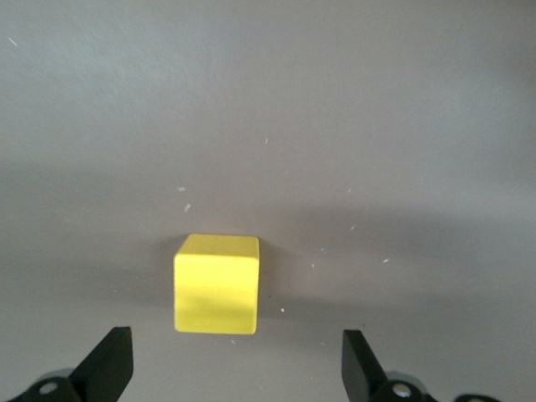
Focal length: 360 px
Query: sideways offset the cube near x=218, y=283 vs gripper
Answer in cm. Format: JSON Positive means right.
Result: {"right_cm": -1.4}
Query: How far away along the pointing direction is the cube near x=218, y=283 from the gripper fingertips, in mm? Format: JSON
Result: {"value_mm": 36}
